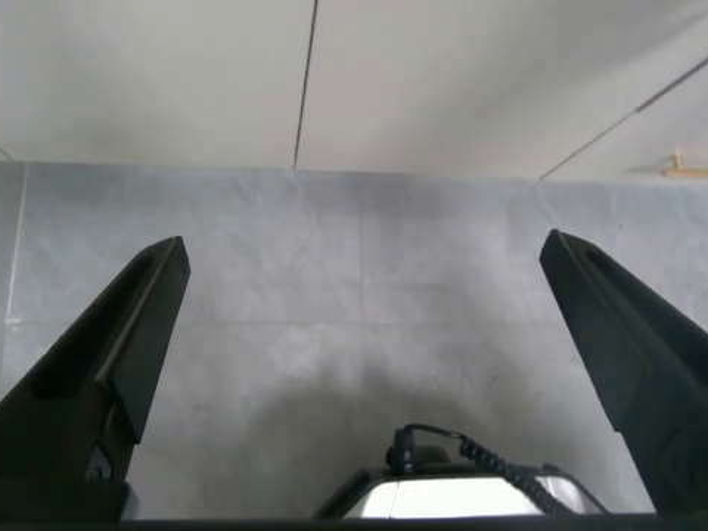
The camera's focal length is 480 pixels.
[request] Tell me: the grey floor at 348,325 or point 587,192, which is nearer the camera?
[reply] The grey floor at 348,325.
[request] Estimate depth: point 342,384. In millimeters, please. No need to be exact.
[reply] Around 760 mm.
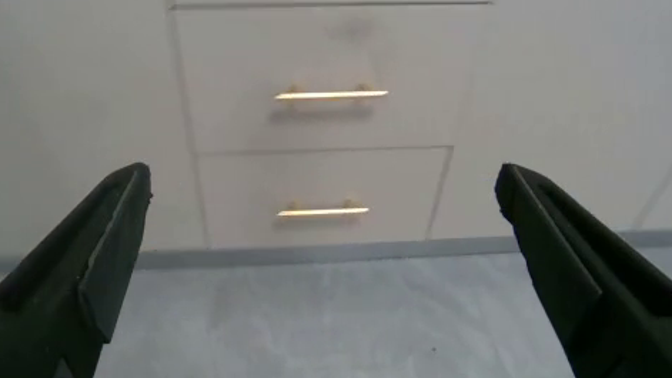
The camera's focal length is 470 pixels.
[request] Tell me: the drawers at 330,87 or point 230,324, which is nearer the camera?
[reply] The drawers at 330,87.
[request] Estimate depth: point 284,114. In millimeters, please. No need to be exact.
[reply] Around 611 mm.
